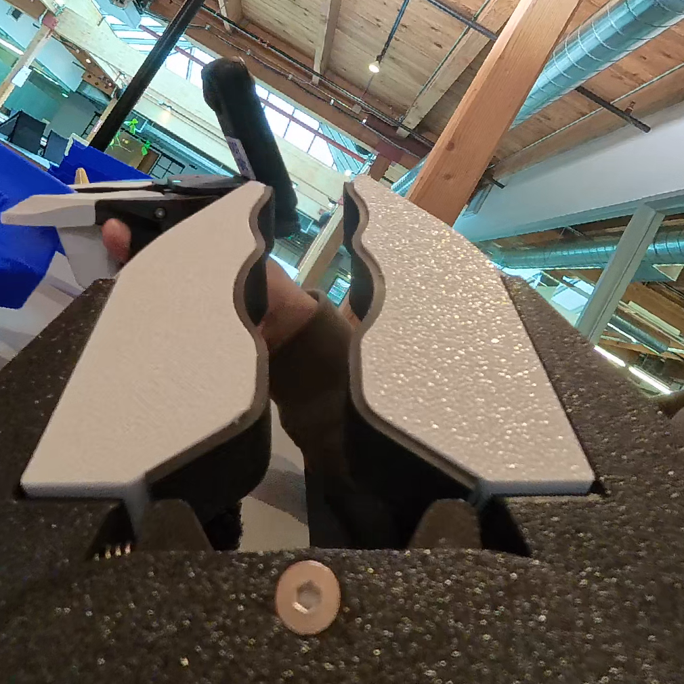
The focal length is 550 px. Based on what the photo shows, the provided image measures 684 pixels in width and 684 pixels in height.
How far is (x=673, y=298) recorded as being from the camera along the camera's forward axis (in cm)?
465.0

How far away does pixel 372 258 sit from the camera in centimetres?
9.9

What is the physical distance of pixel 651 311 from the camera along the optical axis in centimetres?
474.6

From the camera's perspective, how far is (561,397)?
7.8 centimetres
